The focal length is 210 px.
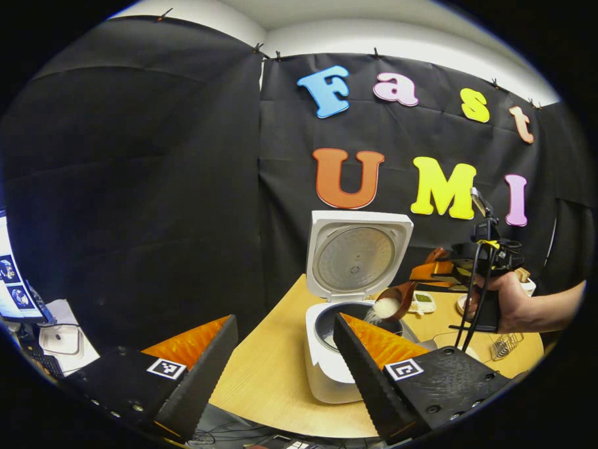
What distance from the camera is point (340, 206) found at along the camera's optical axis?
91.4cm

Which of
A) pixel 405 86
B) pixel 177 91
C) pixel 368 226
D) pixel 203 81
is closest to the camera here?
pixel 368 226

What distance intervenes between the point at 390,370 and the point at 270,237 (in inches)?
37.79

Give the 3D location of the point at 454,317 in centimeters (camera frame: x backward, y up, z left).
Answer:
(-52.0, -37.2, -55.8)

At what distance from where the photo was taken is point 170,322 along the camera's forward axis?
622 millimetres

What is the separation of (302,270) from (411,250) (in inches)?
20.80

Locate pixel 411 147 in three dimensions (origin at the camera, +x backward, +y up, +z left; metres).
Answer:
(-0.783, 0.388, -0.505)

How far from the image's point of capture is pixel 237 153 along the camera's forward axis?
0.83m

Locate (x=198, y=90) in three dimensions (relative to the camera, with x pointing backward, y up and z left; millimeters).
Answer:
(-588, 597, 388)

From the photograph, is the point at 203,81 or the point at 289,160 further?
the point at 289,160

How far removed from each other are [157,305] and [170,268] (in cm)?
17.7

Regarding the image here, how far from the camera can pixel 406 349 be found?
85 millimetres

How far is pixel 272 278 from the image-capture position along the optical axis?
3.429ft

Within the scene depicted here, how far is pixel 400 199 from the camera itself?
2.753 ft

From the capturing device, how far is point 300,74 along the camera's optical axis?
2.690 feet

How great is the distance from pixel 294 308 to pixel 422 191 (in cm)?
74.6

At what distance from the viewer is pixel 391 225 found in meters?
0.41

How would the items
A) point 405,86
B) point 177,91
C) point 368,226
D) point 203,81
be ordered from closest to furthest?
1. point 368,226
2. point 177,91
3. point 203,81
4. point 405,86

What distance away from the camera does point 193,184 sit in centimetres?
68.4

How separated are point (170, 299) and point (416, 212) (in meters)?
1.09

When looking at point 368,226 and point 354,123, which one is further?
point 354,123

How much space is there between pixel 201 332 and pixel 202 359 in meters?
0.03
